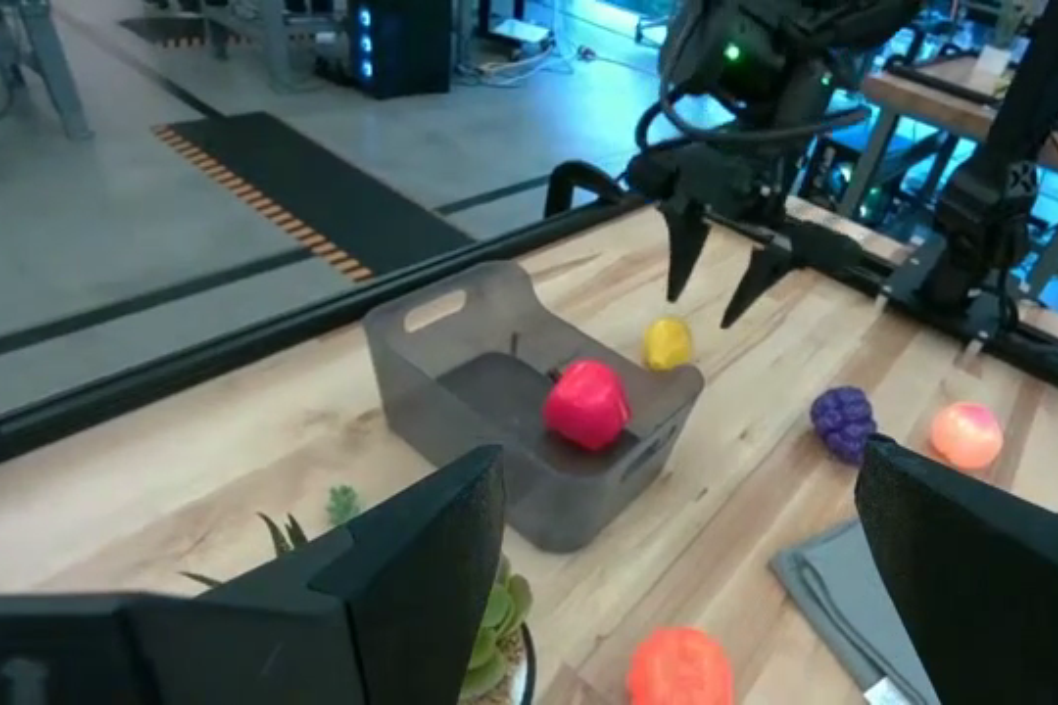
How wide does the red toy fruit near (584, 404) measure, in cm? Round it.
6 centimetres
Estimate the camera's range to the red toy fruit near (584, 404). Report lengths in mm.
427 millimetres
